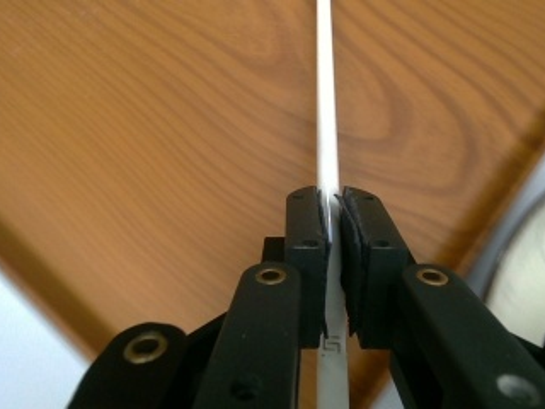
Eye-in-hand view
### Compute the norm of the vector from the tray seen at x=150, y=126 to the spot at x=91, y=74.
roughly 34 millimetres

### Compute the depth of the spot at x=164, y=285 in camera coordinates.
roughly 126 millimetres

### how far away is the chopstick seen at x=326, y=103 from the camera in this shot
roughly 138 millimetres

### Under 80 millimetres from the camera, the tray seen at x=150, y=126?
no

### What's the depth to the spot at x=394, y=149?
roughly 139 millimetres

